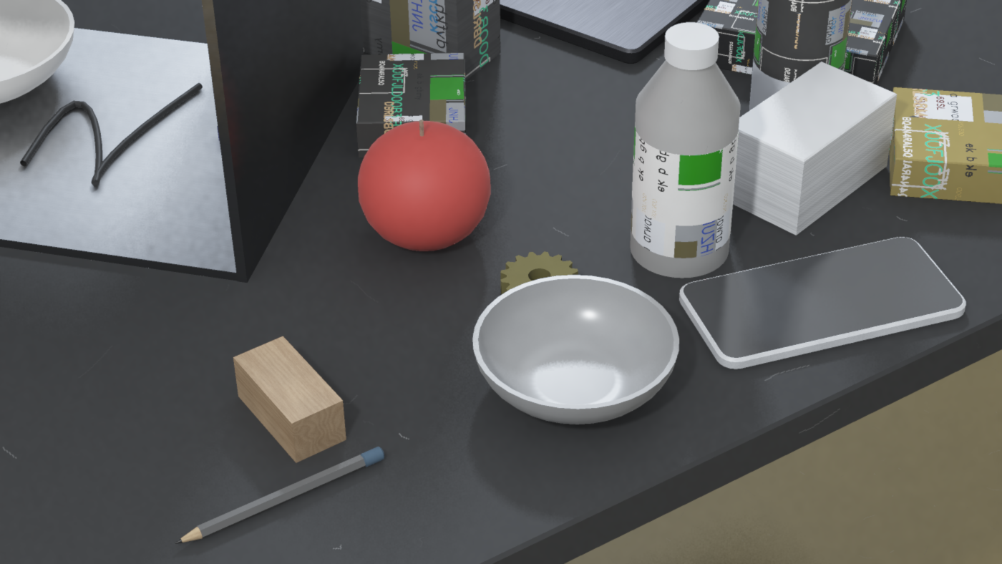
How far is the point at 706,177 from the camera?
1.081 metres

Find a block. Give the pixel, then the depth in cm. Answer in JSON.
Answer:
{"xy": [290, 399], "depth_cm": 100.2}

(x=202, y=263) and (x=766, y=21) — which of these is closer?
(x=202, y=263)

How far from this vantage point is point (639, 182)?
1.102m

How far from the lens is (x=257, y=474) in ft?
3.273

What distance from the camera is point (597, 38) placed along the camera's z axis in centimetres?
131.8

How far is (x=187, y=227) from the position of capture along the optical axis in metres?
1.159

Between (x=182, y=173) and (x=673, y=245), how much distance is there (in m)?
0.325

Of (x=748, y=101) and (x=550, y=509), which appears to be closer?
(x=550, y=509)

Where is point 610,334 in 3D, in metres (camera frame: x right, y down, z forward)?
(0.062, 0.030, 1.072)

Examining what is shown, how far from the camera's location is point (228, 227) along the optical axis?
3.804 ft

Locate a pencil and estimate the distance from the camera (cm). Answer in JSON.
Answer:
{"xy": [284, 495], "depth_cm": 97.7}

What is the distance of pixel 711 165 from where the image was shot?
3.533 ft

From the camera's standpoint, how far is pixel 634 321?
106.6 centimetres

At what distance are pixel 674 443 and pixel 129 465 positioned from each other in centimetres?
29.3

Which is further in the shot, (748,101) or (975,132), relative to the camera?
(748,101)

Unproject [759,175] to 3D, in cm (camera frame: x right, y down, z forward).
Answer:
(15.9, -6.5, 115.2)

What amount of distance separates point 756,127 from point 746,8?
0.185 m

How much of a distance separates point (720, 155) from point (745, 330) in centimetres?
10.1
